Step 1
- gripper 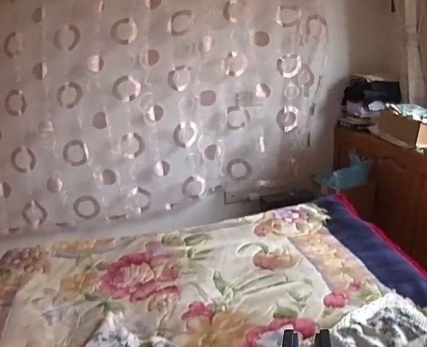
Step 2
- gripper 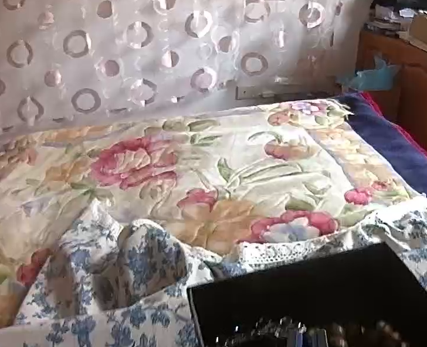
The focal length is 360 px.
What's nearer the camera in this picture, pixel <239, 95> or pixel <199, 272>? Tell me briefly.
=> Should be pixel <199, 272>.
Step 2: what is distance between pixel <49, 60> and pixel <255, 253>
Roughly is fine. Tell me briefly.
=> 1.7 meters
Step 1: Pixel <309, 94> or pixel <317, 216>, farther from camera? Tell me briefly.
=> Looks like pixel <309, 94>.
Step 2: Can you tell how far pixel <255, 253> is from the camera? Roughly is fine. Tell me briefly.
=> 0.6 meters, roughly.
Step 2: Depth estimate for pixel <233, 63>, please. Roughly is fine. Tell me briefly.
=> Approximately 2.0 meters.
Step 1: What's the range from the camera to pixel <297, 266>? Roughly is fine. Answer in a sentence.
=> That's 1.1 meters.
